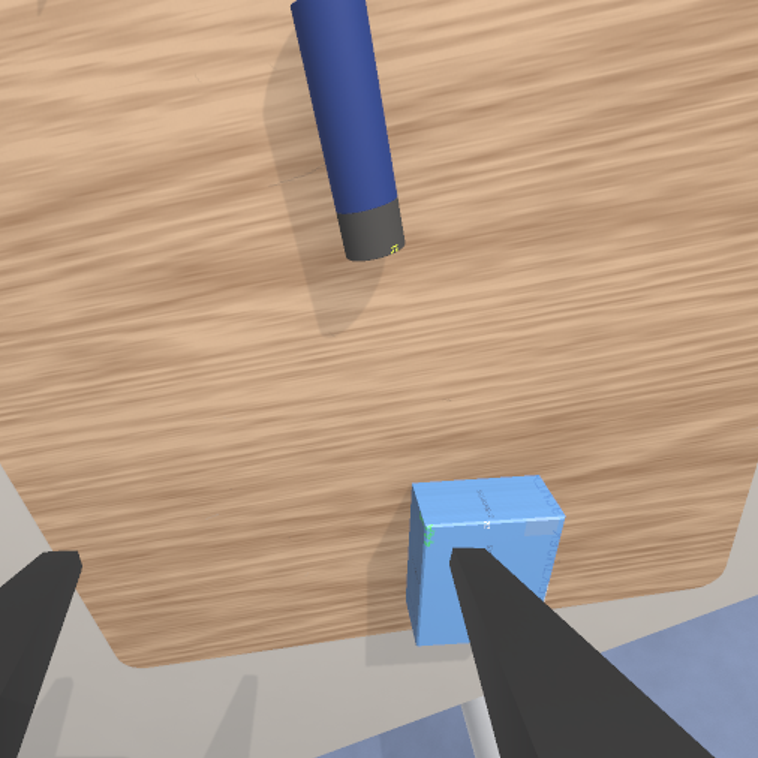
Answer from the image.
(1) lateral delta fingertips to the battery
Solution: right by 0.9 inches
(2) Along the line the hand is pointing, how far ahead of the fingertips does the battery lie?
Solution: approx. 2.9 inches
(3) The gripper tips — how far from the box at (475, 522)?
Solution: approx. 4.3 inches
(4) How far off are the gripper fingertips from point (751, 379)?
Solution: approx. 7.9 inches
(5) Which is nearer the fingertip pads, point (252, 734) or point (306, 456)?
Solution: point (306, 456)
